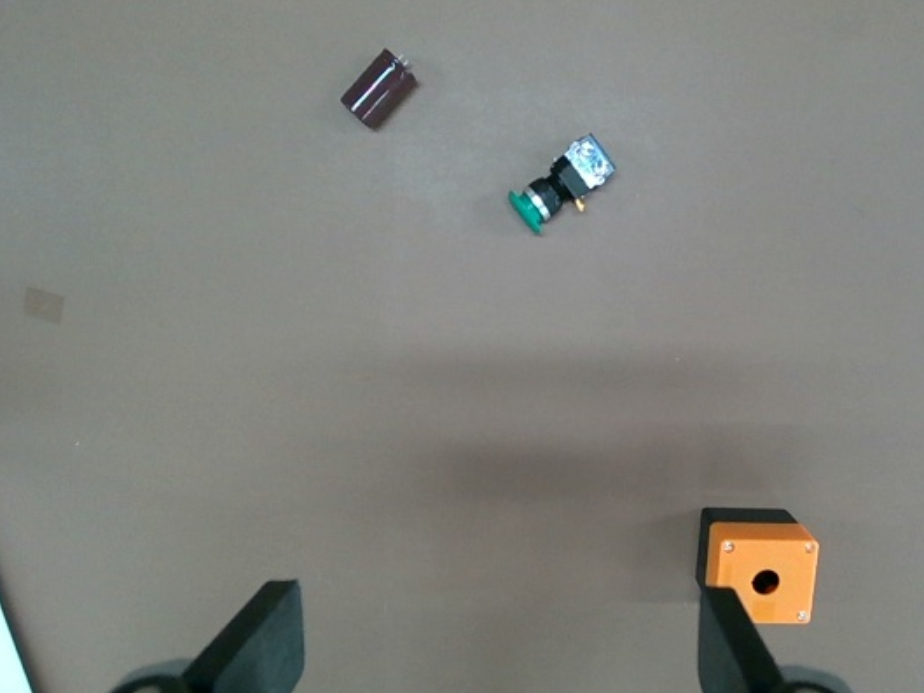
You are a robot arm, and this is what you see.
[request] I want to know how far the orange box at column 758, row 571 is from the camera.
[reply] 527 millimeters
[request] I want to know how far the small dark block at column 379, row 89 is from the camera.
[reply] 491 millimeters
[request] I want to know how far the green-capped switch at column 556, row 194 is from the camera.
[reply] 509 millimeters
